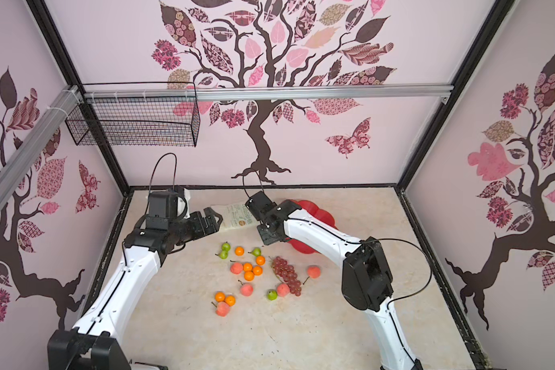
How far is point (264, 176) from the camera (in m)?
1.243
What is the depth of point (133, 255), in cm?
53.6
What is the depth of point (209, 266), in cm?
99.9
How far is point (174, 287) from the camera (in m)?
0.946
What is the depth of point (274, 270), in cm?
96.2
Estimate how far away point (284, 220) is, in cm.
68.7
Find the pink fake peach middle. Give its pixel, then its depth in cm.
(246, 289), 90.6 cm
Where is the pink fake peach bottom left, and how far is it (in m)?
(222, 309), 0.867 m
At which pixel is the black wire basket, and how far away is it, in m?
(92, 125), 0.975 m
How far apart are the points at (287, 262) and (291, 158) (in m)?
0.445
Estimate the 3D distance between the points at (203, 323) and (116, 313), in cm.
47.6
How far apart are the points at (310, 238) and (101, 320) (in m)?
0.428
